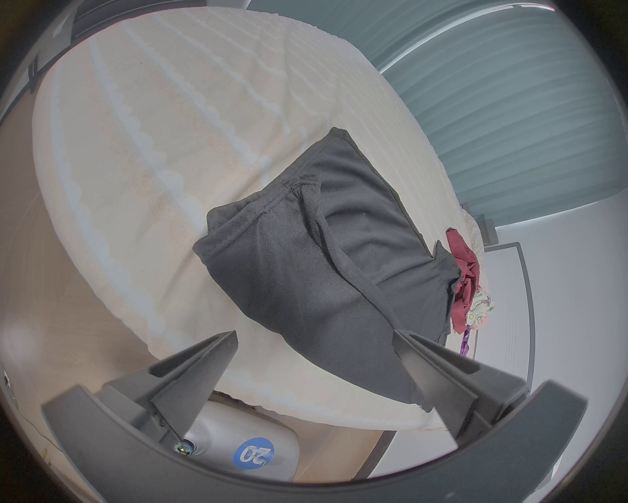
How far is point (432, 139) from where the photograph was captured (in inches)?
42.54

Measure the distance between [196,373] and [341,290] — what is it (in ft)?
0.497

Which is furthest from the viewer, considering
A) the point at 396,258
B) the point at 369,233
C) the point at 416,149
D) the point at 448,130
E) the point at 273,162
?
the point at 448,130

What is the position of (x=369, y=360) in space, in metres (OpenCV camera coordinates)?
(0.072, 0.140, 0.191)

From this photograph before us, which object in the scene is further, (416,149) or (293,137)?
(416,149)

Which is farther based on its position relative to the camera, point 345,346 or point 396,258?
point 396,258

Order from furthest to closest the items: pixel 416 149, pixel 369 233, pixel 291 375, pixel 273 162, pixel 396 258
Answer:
1. pixel 416 149
2. pixel 396 258
3. pixel 369 233
4. pixel 273 162
5. pixel 291 375

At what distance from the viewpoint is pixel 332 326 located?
16.7 centimetres

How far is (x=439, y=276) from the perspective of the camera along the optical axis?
0.391 m

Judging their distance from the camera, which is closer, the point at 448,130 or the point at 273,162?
the point at 273,162

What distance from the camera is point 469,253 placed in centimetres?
58.6

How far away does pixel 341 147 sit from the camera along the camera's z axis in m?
0.227

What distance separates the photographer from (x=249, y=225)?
0.132 meters

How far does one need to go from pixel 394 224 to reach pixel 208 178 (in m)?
0.280

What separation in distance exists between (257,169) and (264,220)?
54mm

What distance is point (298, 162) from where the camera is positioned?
18.2cm

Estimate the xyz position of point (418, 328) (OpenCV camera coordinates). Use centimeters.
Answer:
(20.8, 15.3, 28.6)

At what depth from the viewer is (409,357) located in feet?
0.233

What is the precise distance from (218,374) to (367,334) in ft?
0.585

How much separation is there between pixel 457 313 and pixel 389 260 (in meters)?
0.447

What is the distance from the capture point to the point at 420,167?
20.18 inches

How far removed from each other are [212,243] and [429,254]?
438mm

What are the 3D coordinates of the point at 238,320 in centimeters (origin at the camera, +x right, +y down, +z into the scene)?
(-5.9, 5.5, 12.4)
